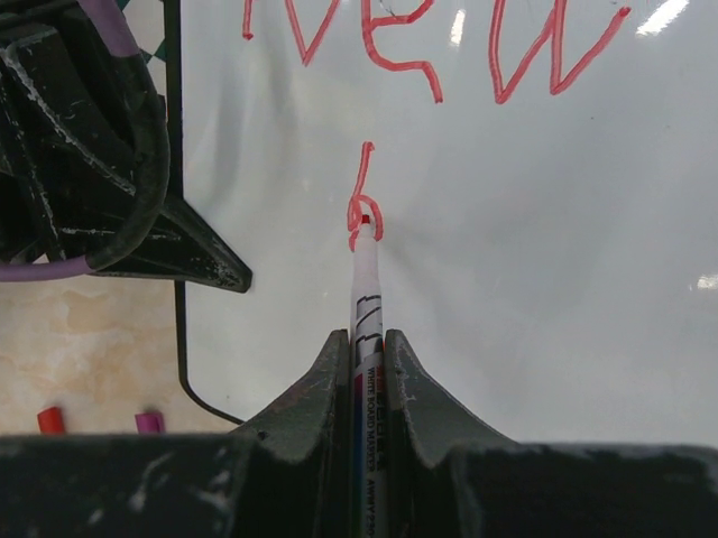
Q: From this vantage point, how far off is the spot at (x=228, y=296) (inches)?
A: About 9.2 inches from the camera.
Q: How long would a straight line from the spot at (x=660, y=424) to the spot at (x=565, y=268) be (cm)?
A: Straight line: 10.2 centimetres.
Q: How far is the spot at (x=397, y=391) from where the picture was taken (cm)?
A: Depth: 9.2 centimetres.
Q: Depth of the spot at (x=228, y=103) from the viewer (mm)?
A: Looks like 167 millimetres.
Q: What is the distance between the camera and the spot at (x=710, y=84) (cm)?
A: It's roughly 12.1 centimetres from the lens.
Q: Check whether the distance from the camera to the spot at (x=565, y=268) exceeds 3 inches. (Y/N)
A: Y
